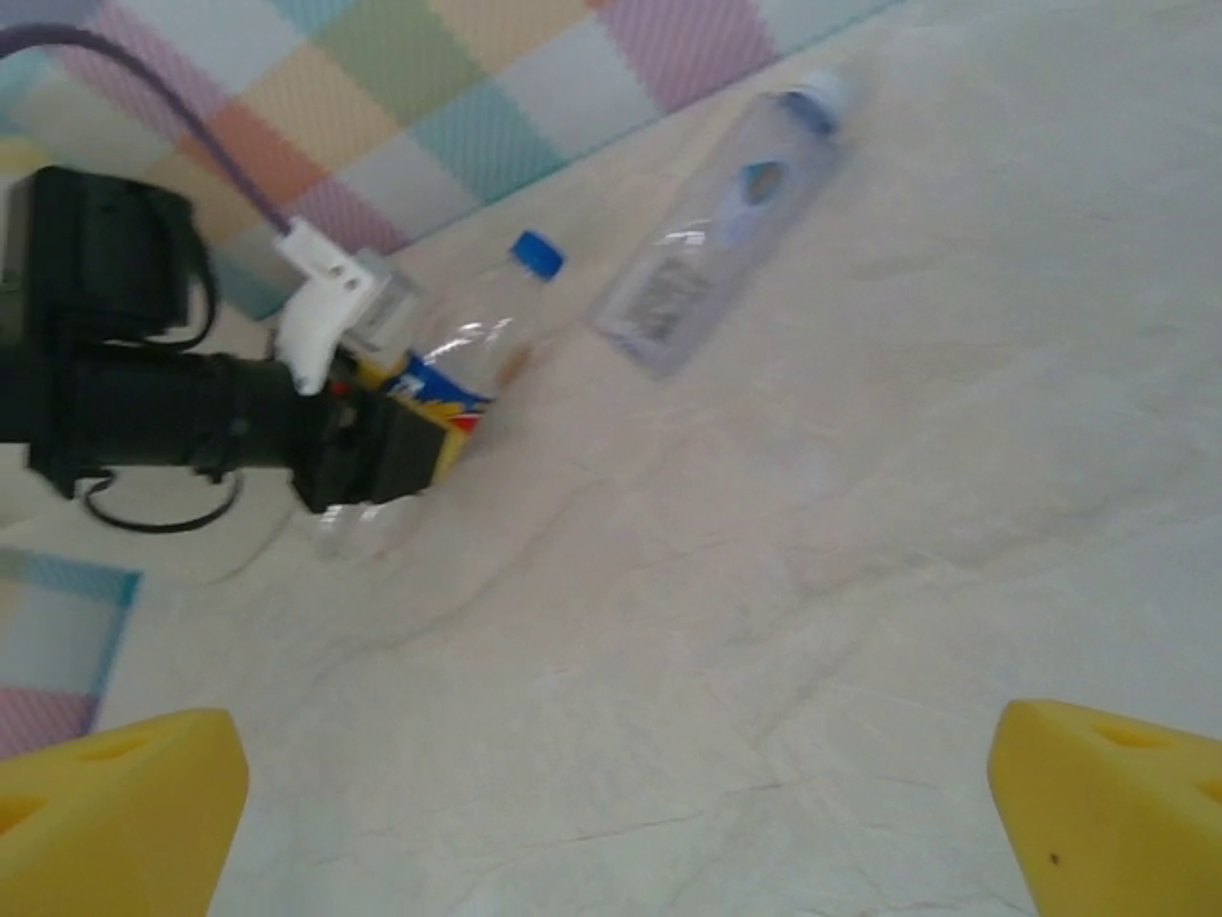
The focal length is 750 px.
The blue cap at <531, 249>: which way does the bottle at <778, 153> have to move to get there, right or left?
left
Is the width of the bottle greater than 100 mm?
no
